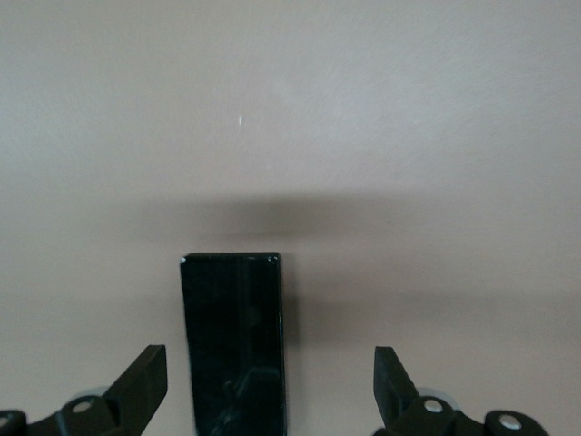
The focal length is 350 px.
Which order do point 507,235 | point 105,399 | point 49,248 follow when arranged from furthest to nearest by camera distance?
point 49,248 → point 507,235 → point 105,399

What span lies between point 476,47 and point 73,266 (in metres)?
0.312

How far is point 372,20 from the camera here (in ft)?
0.698

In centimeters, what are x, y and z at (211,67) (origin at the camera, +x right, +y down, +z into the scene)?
(-5.3, -10.0, 22.7)

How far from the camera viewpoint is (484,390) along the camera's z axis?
25.1 centimetres

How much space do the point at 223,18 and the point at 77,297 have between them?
0.227m

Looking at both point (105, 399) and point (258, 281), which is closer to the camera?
point (105, 399)

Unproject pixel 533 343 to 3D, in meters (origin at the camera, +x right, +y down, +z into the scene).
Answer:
(0.166, 0.085, 0.242)

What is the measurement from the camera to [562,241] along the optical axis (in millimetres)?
227

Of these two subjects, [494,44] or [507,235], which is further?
[507,235]

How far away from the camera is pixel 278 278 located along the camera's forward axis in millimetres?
233

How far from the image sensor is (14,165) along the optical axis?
251 mm

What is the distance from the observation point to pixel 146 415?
5.12 inches

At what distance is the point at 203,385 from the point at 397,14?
0.274 m

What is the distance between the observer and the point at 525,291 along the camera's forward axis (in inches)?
9.27

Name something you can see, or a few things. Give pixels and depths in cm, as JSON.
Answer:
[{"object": "long slim black phone", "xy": [237, 337], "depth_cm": 23.9}]

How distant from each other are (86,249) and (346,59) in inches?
8.89

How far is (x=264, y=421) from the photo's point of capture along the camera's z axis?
9.85 inches
